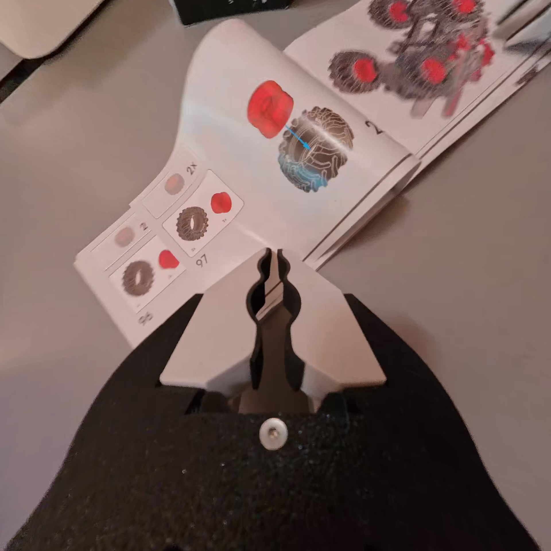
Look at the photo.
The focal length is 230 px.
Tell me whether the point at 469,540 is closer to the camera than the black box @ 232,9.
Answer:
Yep.
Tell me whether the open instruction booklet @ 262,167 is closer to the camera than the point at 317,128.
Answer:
Nope.
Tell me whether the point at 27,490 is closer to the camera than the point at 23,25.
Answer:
Yep.
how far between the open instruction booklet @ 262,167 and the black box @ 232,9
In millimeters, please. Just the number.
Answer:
158
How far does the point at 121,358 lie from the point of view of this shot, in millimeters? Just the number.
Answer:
155
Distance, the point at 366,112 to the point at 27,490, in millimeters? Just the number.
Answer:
338
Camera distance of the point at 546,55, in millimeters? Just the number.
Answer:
158
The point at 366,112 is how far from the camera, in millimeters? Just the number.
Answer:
166
